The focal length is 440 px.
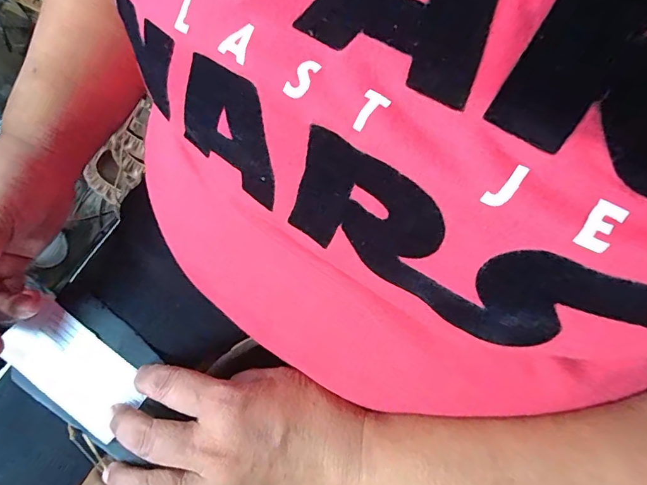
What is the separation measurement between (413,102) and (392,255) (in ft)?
0.17

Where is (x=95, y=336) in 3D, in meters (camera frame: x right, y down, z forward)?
(-0.148, 0.061, 0.269)

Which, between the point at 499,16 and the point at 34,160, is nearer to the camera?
the point at 499,16

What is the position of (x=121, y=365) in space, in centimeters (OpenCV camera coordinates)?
(-12.8, 7.9, 26.6)

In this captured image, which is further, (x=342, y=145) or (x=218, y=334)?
(x=218, y=334)

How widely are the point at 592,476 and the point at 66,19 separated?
0.36m

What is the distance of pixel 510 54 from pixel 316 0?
0.06m

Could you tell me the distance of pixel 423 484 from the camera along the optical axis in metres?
0.20

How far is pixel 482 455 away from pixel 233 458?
0.368ft

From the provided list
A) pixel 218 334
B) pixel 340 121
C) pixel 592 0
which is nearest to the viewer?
pixel 592 0

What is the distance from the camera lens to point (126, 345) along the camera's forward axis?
0.890 ft

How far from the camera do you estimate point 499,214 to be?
12.2cm

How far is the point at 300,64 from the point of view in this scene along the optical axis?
134 millimetres

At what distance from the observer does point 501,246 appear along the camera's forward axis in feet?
0.42

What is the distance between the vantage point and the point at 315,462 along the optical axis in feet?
0.71

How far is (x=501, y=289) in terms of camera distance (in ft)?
0.45

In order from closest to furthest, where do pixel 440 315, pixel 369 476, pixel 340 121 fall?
pixel 340 121 → pixel 440 315 → pixel 369 476

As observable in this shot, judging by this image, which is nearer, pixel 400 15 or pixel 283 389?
pixel 400 15

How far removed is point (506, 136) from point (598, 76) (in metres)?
0.02

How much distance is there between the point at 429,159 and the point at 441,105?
15 mm

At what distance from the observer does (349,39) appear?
13.1 cm

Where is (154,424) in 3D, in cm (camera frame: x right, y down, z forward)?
(-8.7, 9.4, 21.8)

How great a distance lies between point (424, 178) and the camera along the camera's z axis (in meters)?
0.13
